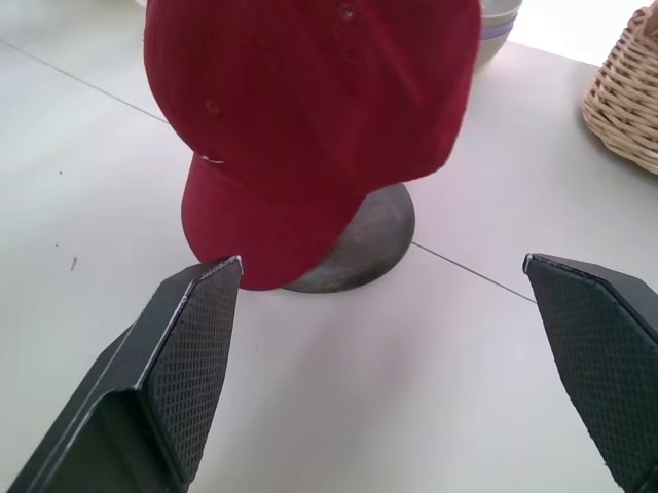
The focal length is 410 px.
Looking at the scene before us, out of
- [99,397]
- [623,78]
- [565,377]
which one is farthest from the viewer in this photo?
[623,78]

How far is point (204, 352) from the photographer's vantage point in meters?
0.075

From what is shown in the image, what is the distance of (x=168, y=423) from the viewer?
62 mm

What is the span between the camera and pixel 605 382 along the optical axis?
7.2 cm

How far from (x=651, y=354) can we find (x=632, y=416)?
0.012 m

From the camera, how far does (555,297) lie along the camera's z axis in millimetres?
88

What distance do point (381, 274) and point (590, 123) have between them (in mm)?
291

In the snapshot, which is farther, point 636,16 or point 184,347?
point 636,16

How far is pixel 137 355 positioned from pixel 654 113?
1.515 ft

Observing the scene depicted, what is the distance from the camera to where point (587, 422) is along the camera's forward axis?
77 mm

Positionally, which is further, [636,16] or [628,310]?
[636,16]

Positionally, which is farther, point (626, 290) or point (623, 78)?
point (623, 78)

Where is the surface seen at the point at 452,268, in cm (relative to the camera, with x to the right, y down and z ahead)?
(9.8, 1.7, 30.8)

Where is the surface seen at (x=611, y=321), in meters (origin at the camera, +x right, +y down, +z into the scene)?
(0.050, 0.013, 0.070)

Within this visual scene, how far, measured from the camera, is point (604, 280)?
74 mm

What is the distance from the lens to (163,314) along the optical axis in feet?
0.221

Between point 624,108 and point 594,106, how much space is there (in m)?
0.026

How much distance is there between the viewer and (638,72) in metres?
0.360

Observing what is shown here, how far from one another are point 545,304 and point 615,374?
26 millimetres

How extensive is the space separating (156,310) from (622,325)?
79mm

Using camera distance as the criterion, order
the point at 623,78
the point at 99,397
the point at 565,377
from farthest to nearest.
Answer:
1. the point at 623,78
2. the point at 565,377
3. the point at 99,397

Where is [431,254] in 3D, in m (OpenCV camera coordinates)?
(0.084, 0.006, 0.317)

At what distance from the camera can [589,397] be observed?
0.077 m
